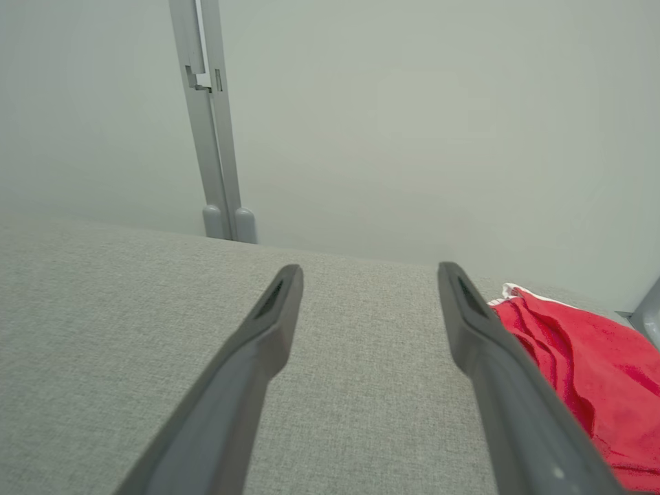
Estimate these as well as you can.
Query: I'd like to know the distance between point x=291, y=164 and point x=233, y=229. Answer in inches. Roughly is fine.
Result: about 8 in
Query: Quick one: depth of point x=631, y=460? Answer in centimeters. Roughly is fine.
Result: about 17 cm
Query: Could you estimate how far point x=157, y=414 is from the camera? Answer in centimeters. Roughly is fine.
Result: about 22 cm
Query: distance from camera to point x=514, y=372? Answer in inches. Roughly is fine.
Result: about 3 in
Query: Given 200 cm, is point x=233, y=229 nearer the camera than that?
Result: yes
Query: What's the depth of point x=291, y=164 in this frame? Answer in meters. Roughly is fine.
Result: about 0.66 m
